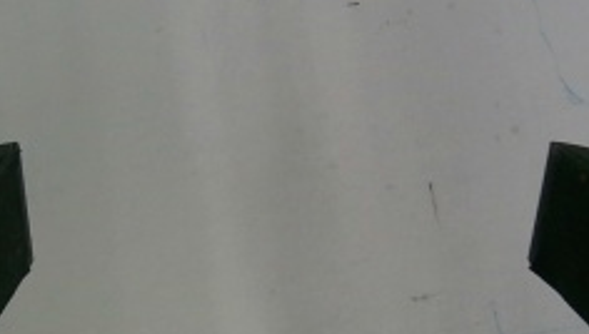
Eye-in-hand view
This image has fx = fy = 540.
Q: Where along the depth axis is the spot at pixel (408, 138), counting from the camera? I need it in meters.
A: 0.234 m
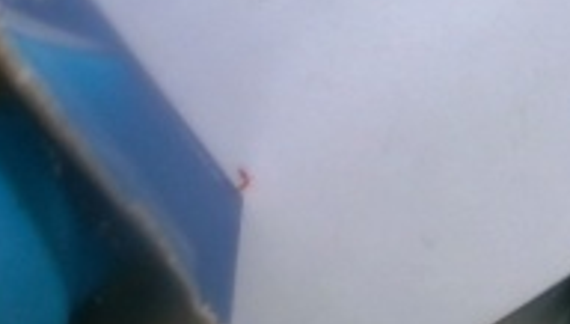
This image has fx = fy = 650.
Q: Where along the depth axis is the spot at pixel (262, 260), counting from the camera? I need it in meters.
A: 0.340 m
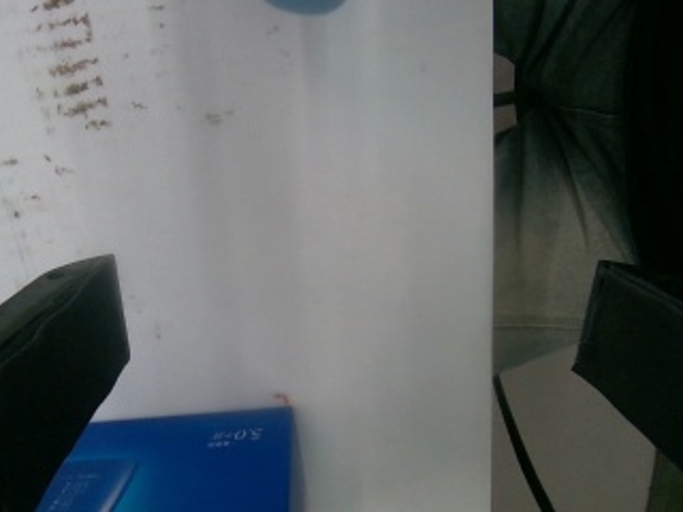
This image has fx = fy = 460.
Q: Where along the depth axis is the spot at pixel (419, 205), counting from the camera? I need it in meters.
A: 0.290 m
